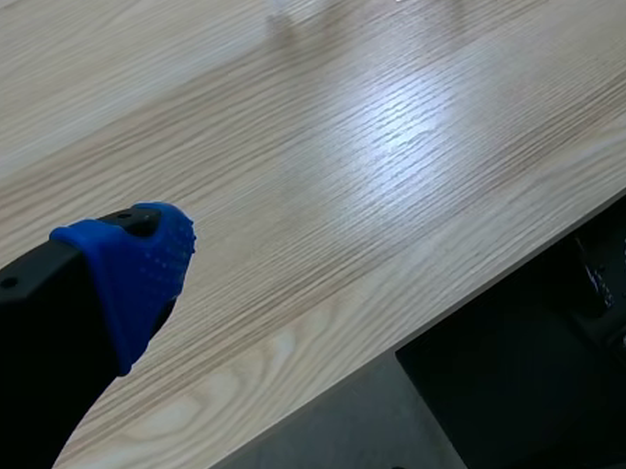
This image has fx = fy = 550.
- Figure out the depth difference between point <602, 370> and the closer point <70, 447>
Measure in metres. Answer in a sentence.
- The depth gap between point <70, 447> and the farther point <602, 370> is 0.172 meters.
- Checking: how far is point <525, 417> from my camera right now, in metres? Answer in a sentence.
- The distance from the camera to point <525, 417> is 0.445 meters.
- Depth check: which is nearer the camera, point <115, 123> or point <272, 326>? Answer in a sentence.
- Of the two, point <115, 123> and point <272, 326>, the one nearest the camera is point <272, 326>.
- I'd like the distance from the camera to point <468, 364>. Measure in metres. Answer in a sentence.
- In camera coordinates, point <468, 364> has a depth of 0.471 meters.
- Distance of point <600, 122> from the lens, in metres? Answer in a sentence.
- From where the picture was taken, point <600, 122> is about 0.284 meters away.
- how far point <70, 447> from point <602, 370>
Measure in metres. Answer in a sentence.
- In the real scene, point <70, 447> and point <602, 370> are separated by 0.389 meters, point to point.
- Find the distance between point <525, 417> and point <272, 326>. Measure in metres. Answer in a sentence.
- The actual distance between point <525, 417> and point <272, 326> is close to 0.281 meters.
